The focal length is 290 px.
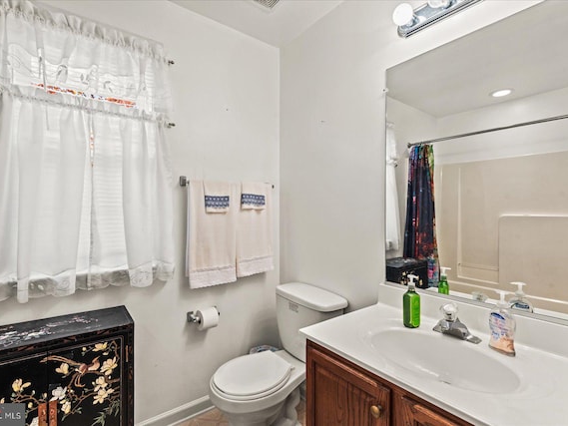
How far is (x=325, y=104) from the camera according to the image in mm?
1861

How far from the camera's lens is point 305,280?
1991mm

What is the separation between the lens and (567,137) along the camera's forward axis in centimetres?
100

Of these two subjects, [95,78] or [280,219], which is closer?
[95,78]

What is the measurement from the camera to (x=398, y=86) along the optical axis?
1.47 m

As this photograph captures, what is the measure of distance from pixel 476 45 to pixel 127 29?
1733 millimetres

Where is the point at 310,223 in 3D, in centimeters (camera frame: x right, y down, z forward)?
(18, 7, 197)

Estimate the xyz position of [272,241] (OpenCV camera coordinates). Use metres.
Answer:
(-0.09, 0.21, 2.13)

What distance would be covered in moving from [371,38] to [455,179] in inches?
35.2

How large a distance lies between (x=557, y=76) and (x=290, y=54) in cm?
159

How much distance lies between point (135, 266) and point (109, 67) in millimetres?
1063

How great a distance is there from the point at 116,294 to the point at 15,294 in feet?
1.36

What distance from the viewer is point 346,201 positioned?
1720mm

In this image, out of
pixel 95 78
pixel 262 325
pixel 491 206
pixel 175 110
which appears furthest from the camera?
pixel 262 325

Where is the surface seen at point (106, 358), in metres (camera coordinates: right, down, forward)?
(-0.79, 0.65, 1.26)

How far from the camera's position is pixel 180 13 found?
1.76 m

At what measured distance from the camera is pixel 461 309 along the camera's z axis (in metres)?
1.22

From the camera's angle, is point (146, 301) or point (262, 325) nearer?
point (146, 301)

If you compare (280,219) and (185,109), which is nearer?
(185,109)

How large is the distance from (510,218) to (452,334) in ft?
1.60

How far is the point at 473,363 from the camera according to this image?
3.41ft

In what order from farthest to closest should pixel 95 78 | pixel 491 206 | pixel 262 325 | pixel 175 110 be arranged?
pixel 262 325 → pixel 175 110 → pixel 95 78 → pixel 491 206

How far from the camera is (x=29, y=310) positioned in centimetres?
133
